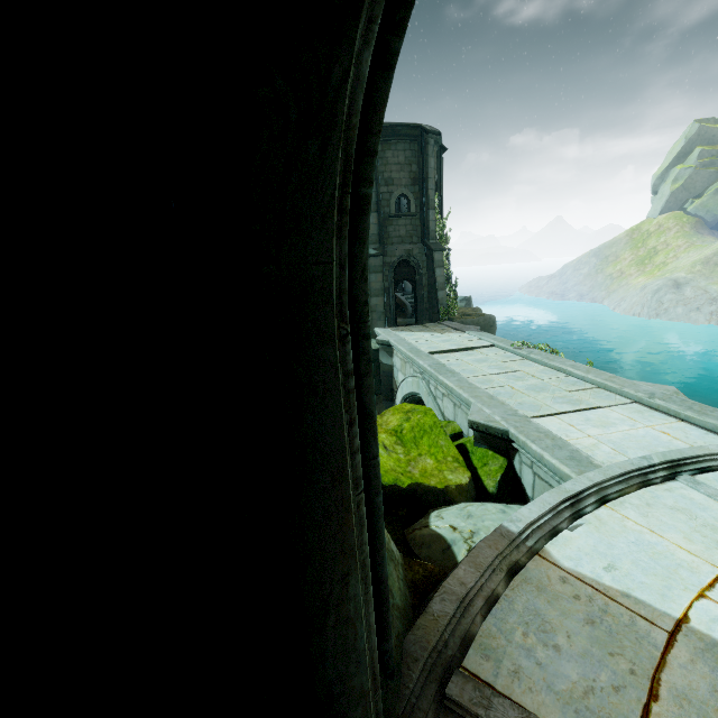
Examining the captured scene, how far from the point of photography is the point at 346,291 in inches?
67.9

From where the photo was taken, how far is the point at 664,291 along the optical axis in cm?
4056

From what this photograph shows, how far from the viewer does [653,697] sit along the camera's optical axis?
282cm

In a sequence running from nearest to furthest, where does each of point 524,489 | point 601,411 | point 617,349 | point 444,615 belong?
1. point 444,615
2. point 524,489
3. point 601,411
4. point 617,349

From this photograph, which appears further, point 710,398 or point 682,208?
point 682,208

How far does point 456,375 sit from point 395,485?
16.3 feet

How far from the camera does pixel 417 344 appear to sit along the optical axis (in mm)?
14922

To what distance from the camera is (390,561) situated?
3.76 meters

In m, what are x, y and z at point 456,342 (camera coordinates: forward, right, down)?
(14.62, 3.95, -0.66)

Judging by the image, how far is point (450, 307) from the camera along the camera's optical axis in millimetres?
21234

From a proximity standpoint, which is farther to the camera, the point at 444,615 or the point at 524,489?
the point at 524,489

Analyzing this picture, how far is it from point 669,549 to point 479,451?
144 inches

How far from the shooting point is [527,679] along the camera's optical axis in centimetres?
301

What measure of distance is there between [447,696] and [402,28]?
4.38 m

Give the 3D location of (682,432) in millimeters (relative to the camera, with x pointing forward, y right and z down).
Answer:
(6789, 6121, 1390)

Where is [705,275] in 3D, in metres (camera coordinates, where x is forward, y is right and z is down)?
(40.00, 38.56, -9.31)

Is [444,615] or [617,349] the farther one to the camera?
[617,349]

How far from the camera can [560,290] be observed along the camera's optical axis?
6419 centimetres

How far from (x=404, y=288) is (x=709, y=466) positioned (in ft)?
67.4

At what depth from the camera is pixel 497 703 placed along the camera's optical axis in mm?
2828

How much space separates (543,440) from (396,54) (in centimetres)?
646

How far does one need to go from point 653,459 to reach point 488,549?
3449 mm

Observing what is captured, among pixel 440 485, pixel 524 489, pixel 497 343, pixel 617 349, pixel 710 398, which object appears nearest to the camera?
pixel 440 485
